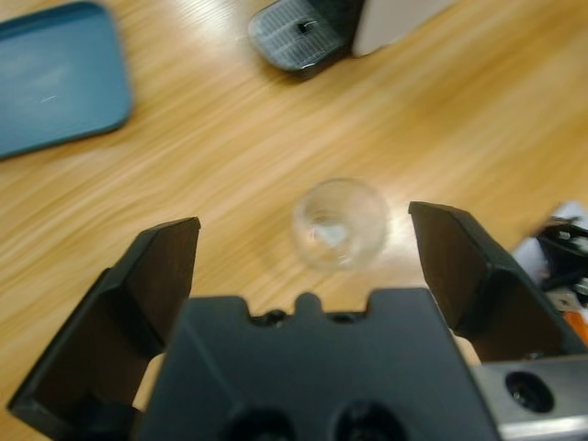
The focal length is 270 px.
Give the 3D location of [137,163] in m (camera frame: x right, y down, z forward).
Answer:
(-0.172, -0.079, 0.287)

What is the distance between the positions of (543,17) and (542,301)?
506mm

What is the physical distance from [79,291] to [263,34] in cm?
32.3

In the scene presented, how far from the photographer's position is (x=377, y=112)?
0.313 m

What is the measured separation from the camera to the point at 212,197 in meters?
0.287

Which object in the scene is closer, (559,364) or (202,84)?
(559,364)

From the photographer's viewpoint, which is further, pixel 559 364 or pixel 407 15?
pixel 407 15

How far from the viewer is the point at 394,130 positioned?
311mm

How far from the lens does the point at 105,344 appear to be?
0.232 ft

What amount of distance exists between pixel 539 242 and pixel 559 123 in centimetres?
16.0

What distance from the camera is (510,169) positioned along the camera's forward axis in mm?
312

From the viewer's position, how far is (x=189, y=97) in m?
0.301

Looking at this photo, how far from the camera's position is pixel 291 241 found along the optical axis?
0.286 m

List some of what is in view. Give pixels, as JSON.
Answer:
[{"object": "glass", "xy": [340, 224]}]

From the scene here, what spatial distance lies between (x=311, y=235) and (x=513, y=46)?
1.177 ft

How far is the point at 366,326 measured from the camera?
53 millimetres

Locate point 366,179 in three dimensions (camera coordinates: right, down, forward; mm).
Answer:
(72, -65, 300)

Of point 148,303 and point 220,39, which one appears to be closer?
point 148,303
